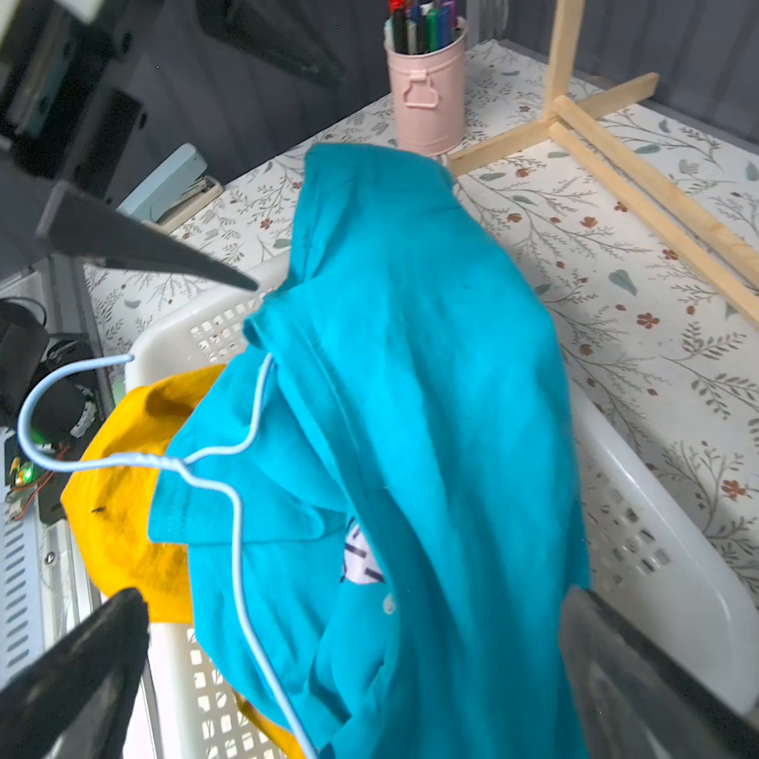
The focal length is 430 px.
**Question:** Robot self-check: advance 0.06 m in gripper direction; still short of the teal t-shirt at [413, 367]?
**Answer:** Yes

**Question:** How far should the hand move laterally to line up with the teal t-shirt at [413, 367]?
**Answer:** 0.022 m right

**Question:** right shift needed to reach the white laundry basket at [657, 513]?
**Answer:** Yes

**Question:** Looking at the gripper, is the yellow t-shirt at [124, 527] off to its left or its right?
**Answer:** Left

**Question:** How far ahead of the fingertips, along the gripper's axis, is the yellow t-shirt at [124, 527]?
**Answer:** Approx. 0.118 m

**Question:** Up-down offset from the TCP line to the teal t-shirt at [413, 367], per the wrist camera?
**Answer:** 0.007 m up

